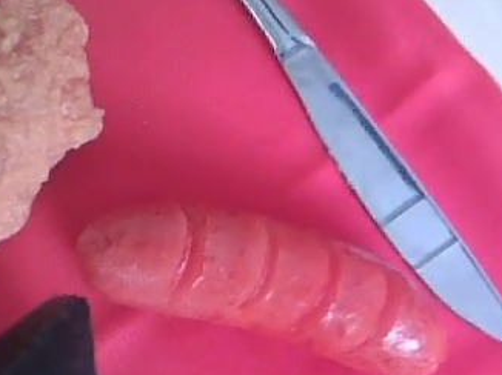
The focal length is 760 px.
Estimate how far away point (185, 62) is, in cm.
21.5
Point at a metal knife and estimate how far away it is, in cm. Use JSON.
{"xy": [334, 131], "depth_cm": 21.4}
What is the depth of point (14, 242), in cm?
19.5
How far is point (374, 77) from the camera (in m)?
0.220
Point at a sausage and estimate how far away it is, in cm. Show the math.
Pixel: (259, 283)
Opposite edges: (84, 229), (448, 333)
Size in pixels = sqrt((448 - 84)^2 + (333 - 229)^2) = 379 px
Actual size ≈ 9.4 cm
Depth = focal length * actual size / size in pixels = 760 * 9.4 / 379 = 18.8 cm
